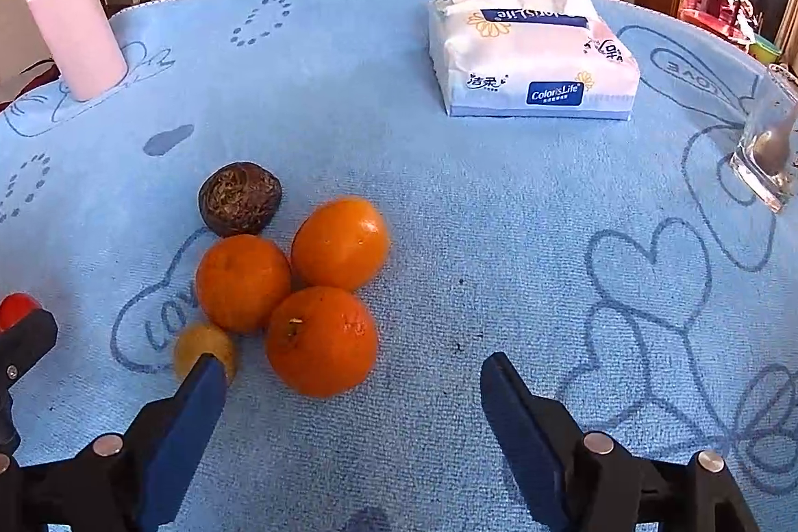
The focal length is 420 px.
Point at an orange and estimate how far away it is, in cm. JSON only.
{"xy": [321, 335], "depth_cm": 13.0}
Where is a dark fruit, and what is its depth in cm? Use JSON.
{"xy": [242, 196], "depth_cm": 18.3}
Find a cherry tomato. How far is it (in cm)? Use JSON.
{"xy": [13, 308], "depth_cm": 14.1}
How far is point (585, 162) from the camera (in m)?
0.199
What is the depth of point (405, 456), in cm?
13.1
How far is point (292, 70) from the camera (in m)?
0.285
